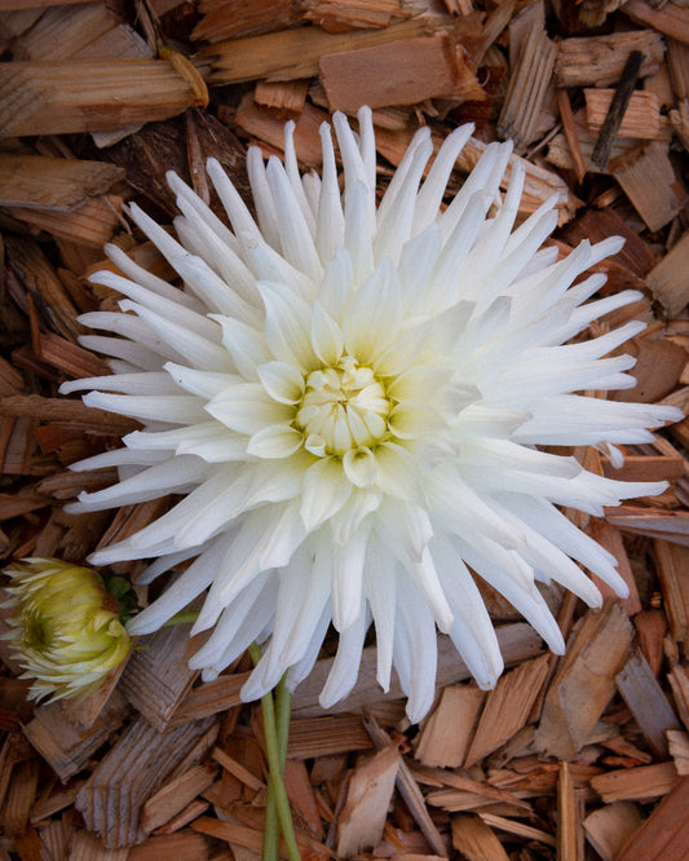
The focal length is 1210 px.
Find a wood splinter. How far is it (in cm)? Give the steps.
Pixel: (617, 110)
Edge pixels: (596, 166), (639, 51)
Apparent size = sqrt((639 - 596)^2 + (166 - 51)^2) = 123 px
True size ≈ 3.8 cm
Depth = focal length * true size / apparent size = 1210 * 3.8 / 123 = 37.4 cm
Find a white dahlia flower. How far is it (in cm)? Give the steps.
Pixel: (362, 414)
Edge pixels: (295, 683), (424, 129)
Apparent size = sqrt((424 - 295)^2 + (683 - 129)^2) = 569 px
True size ≈ 13.7 cm
Depth = focal length * true size / apparent size = 1210 * 13.7 / 569 = 29.1 cm
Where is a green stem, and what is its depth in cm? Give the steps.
Pixel: (277, 772)
Edge pixels: (254, 643), (290, 860)
Apparent size = sqrt((290 - 254)^2 + (860 - 643)^2) = 220 px
True size ≈ 6.3 cm
Depth = focal length * true size / apparent size = 1210 * 6.3 / 220 = 34.6 cm
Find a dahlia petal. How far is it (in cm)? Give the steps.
Pixel: (381, 605)
Edge pixels: (375, 535), (387, 692)
Apparent size = sqrt((387 - 375)^2 + (692 - 535)^2) = 157 px
True size ≈ 3.8 cm
Depth = focal length * true size / apparent size = 1210 * 3.8 / 157 = 29.3 cm
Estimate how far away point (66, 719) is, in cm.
36.6
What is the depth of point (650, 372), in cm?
38.3
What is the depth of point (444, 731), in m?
0.376
